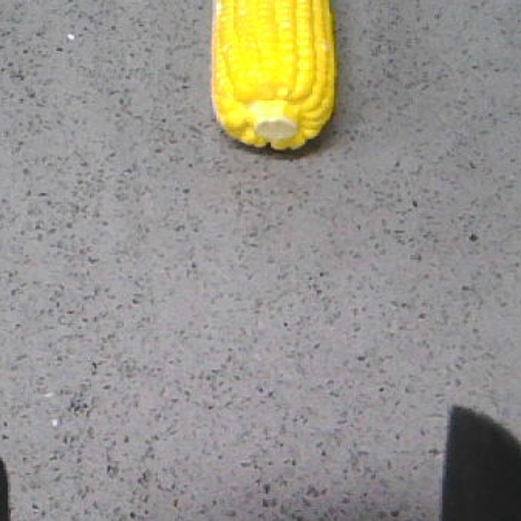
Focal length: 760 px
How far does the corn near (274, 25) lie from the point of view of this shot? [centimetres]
30.4 centimeters
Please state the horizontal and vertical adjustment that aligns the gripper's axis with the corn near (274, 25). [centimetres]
Right by 1.8 centimeters, up by 6.2 centimeters
